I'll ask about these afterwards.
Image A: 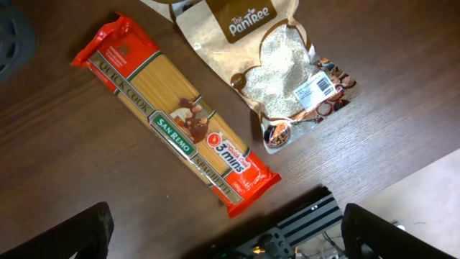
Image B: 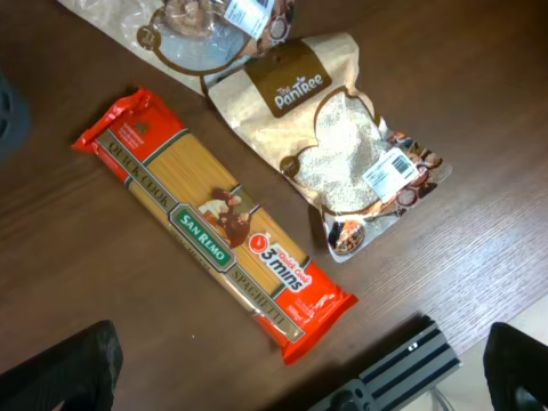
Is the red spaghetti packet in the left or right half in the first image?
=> left
